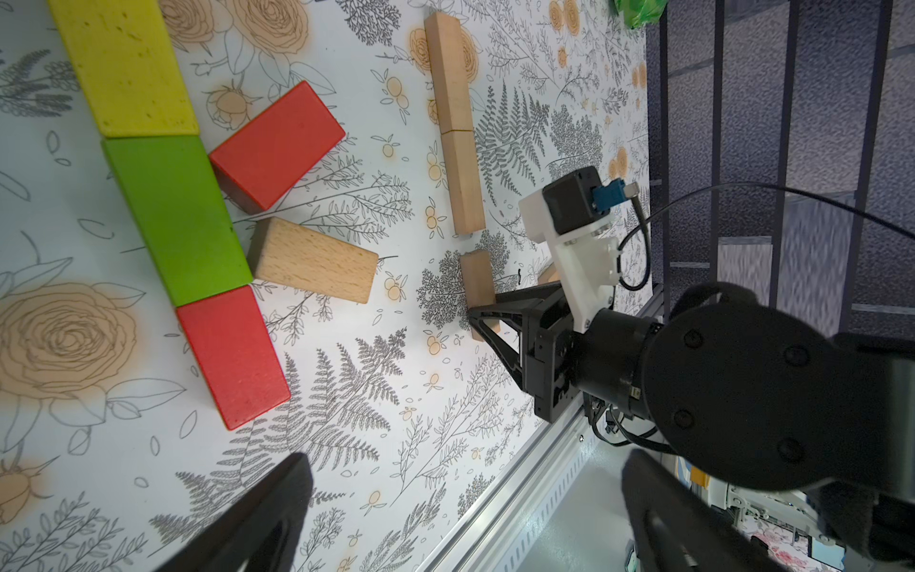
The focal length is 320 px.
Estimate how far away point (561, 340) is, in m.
0.207
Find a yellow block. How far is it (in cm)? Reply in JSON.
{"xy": [112, 32], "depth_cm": 11.3}
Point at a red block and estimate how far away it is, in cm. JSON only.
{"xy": [224, 326], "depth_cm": 14.1}
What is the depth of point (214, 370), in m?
0.140
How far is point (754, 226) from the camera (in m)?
0.597
